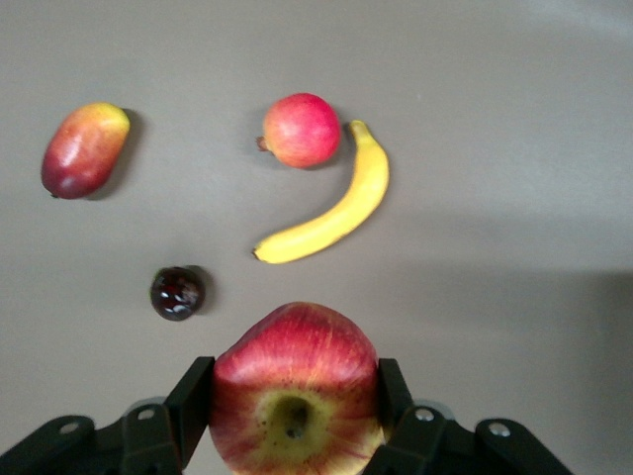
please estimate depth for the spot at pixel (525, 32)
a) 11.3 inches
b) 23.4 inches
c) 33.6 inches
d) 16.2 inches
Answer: d)
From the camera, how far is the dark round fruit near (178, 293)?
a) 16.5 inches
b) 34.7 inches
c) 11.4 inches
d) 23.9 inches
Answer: a)
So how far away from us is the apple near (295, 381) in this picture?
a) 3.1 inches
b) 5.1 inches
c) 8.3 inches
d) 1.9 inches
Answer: b)
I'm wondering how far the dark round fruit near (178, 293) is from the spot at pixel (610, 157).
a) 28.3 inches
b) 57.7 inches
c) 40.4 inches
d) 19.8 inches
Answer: d)
